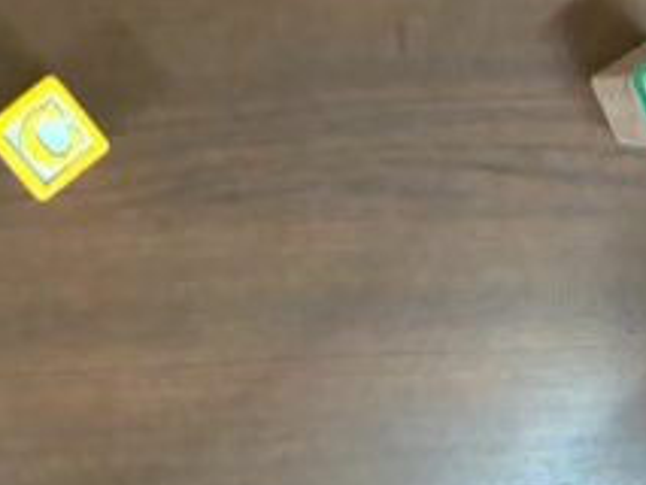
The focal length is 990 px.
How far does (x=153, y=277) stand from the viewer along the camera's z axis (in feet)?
1.207

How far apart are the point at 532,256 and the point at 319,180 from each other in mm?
94

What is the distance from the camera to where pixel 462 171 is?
0.391 m

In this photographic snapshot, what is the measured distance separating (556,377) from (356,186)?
0.393 ft

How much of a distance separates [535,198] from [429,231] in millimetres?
46

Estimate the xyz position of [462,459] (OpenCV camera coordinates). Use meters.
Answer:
(0.058, 0.092, 0.409)

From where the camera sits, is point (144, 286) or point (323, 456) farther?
point (323, 456)

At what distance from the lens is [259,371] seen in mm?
383

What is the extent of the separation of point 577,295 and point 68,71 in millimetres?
219

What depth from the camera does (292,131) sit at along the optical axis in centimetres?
37.3

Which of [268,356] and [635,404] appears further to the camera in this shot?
[635,404]

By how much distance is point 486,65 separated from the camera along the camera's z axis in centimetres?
38.7

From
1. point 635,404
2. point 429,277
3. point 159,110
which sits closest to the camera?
point 159,110

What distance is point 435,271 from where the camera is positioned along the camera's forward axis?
0.394m

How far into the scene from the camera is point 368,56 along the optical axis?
1.233 ft

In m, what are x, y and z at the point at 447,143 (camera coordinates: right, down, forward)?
(0.047, -0.037, 0.388)

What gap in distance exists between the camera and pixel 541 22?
1.278 feet

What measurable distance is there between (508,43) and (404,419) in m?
0.153

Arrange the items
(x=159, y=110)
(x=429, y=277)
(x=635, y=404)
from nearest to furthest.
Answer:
(x=159, y=110) < (x=429, y=277) < (x=635, y=404)

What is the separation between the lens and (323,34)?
0.371 metres

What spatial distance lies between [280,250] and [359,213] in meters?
0.034

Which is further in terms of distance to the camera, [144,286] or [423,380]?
[423,380]

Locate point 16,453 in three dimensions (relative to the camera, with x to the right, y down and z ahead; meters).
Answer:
(-0.117, 0.081, 0.365)
